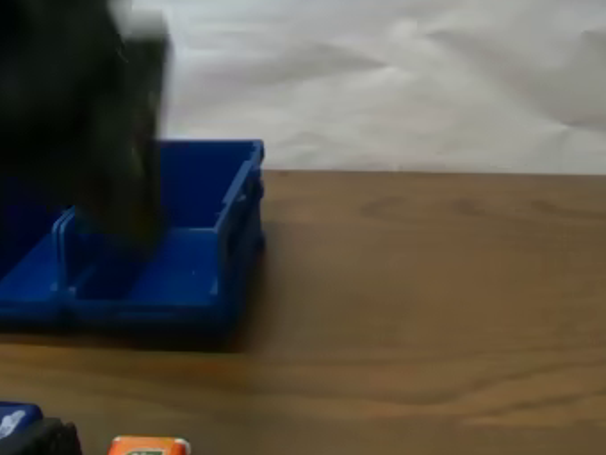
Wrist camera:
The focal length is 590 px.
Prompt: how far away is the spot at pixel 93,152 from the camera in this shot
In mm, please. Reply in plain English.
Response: The spot at pixel 93,152 lies at roughly 171 mm from the camera.

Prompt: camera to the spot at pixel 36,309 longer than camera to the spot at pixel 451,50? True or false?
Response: false

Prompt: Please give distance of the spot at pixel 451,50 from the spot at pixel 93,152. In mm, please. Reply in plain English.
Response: The distance of the spot at pixel 451,50 from the spot at pixel 93,152 is about 447 mm.

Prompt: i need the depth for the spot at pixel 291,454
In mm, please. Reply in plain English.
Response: The spot at pixel 291,454 is at a depth of 301 mm.

